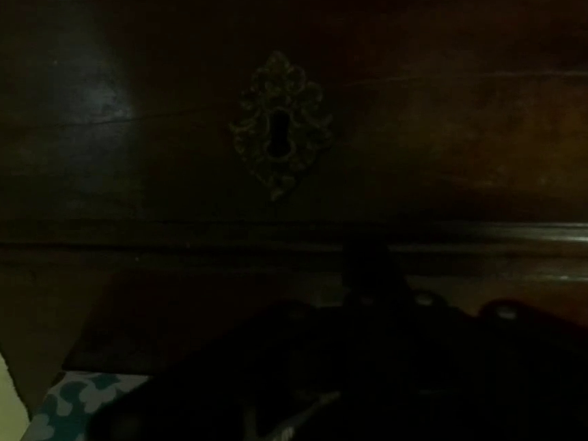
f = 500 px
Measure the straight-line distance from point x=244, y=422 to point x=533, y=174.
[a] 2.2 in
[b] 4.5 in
[b]
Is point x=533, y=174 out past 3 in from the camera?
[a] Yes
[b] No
[a]
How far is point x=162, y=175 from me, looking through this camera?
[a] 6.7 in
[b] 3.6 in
[a]
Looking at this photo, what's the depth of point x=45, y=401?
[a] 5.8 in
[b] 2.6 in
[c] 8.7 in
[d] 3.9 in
[c]
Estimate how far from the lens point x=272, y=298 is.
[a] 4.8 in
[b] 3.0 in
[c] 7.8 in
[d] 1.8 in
[c]
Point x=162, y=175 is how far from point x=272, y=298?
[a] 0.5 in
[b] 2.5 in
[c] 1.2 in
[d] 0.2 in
[b]
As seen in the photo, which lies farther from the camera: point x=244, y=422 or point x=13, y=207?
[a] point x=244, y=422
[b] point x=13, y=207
[b]
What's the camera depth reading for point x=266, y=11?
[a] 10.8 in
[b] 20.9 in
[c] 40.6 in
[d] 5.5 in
[d]
